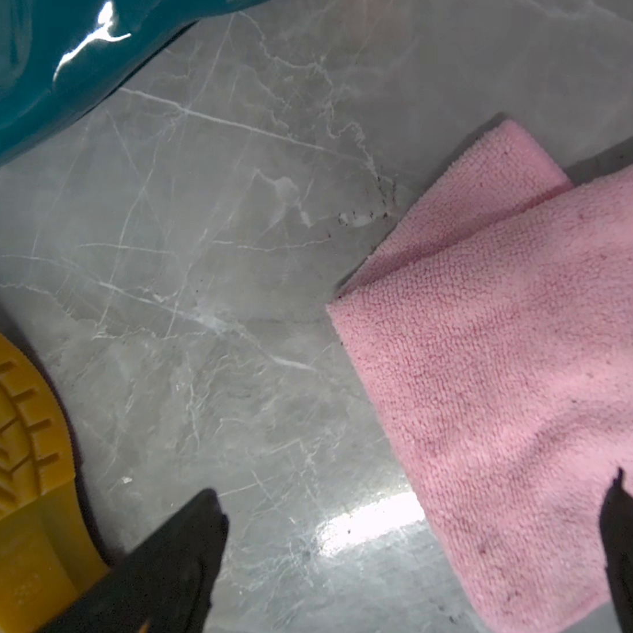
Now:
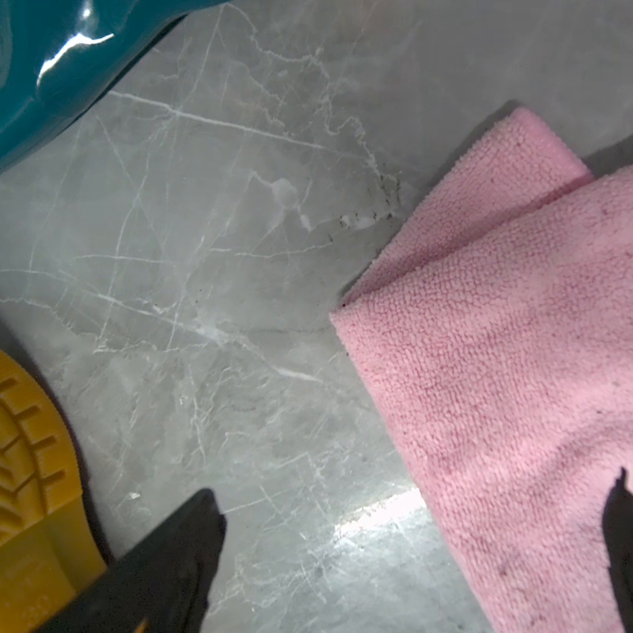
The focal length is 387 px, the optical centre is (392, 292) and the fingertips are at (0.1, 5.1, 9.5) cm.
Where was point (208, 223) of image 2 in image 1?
[212, 217]
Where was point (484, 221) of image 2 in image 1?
[473, 222]
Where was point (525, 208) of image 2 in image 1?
[510, 211]
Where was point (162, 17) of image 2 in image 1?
[177, 21]
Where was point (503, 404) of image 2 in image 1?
[486, 393]
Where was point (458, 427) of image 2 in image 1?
[444, 413]
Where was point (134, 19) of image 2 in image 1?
[152, 21]
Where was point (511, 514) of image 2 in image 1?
[491, 497]
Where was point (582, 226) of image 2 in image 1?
[561, 229]
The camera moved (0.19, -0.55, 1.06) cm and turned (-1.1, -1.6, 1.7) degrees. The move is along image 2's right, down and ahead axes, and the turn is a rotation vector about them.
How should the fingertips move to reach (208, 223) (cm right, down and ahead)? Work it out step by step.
Same point in image 1: (212, 217)
Lens distortion: small
Without the rotation = (212, 217) rotated by (1.1, 1.6, -1.7) degrees = (222, 215)
Shift in x = 222 − 208 = 14 px
Pixels from centre = 222 − 392 = -170 px
Depth = (focal length × move right − pixels from centre × move ahead) / shift = (387 × 0.19 − (-170) × 1.06) / 14 = (73.53 − (-180.2)) / 14 = 253.73 / 14 = 18.1 cm
Right of the camera ≈ -8.6 cm
Down from the camera ≈ -3.0 cm
From the fingertips = (right, down, depth) − fingertips = (-8.6, -3.0, 18.1) − (0.1, 5.1, 9.5) = (-8.7, -8.1, 8.6) cm
Is that point where the fingertips would close? no
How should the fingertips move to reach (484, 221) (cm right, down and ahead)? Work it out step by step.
Same point in image 1: (473, 222)
Lens distortion: small, but non-square pixels can throw off triangulation
Depth by eye ≈ 14.0 cm
Right of the camera ≈ 3.3 cm
Down from the camera ≈ -2.4 cm
From the fingertips = (right, down, depth) − fingertips = (3.3, -2.4, 14.0) − (0.1, 5.1, 9.5) = (3.2, -7.5, 4.5) cm
Is that point where the fingertips would close? no
